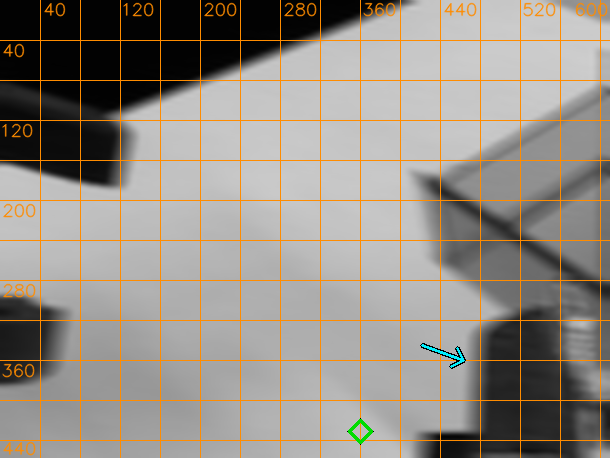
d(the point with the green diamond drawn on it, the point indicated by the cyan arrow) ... 4.5 cm
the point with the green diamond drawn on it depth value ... 29.8 cm
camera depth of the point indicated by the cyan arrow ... 31.3 cm
